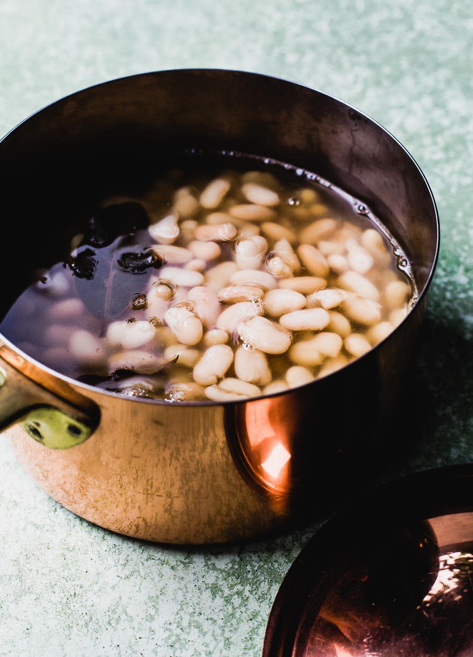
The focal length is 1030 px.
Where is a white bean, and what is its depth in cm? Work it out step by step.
Location: (264, 335)
Endpoints: (238, 325), (289, 346)
Size in pixels = √((289 - 238)² + (346 - 325)²) = 55 px
Actual size ≈ 1.8 cm
Distance from the camera = focal length · actual size / size in pixels = 1030 · 1.8 / 55 = 33.7 cm
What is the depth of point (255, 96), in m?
0.377
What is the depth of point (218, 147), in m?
0.409
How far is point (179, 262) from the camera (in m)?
0.369
